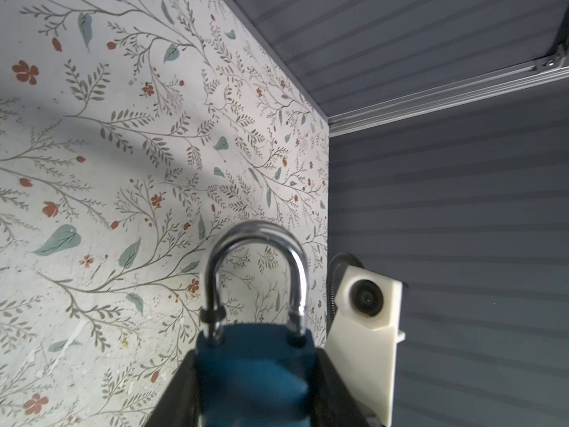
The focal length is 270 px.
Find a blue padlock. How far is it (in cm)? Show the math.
Pixel: (257, 361)
Edge pixels: (204, 332), (310, 332)
Apparent size = 310 - 204 = 106 px
Real size ≈ 3.2 cm
Distance = focal length × real size / apparent size = 270 × 3.2 / 106 = 8.2 cm
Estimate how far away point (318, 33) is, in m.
0.505
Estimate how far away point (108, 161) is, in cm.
25.6
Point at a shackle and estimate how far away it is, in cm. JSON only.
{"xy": [257, 231], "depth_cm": 8.0}
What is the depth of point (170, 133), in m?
0.315
